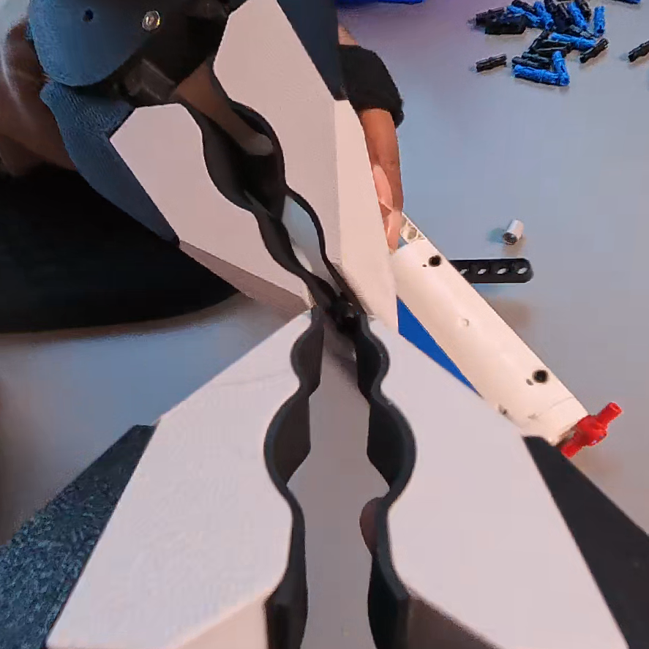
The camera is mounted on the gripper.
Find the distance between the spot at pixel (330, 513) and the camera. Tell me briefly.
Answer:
From the lens, the spot at pixel (330, 513) is about 209mm away.
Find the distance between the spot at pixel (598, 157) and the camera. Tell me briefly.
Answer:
From the lens, the spot at pixel (598, 157) is about 276mm away.
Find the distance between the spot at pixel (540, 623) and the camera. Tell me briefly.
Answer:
From the lens, the spot at pixel (540, 623) is about 63mm away.
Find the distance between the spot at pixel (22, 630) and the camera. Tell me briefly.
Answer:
From the lens, the spot at pixel (22, 630) is about 64mm away.
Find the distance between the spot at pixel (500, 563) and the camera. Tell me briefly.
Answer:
From the lens, the spot at pixel (500, 563) is about 70mm away.
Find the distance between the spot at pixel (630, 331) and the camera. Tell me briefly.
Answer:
From the lens, the spot at pixel (630, 331) is about 220mm away.
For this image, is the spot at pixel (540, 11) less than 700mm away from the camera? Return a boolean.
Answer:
True
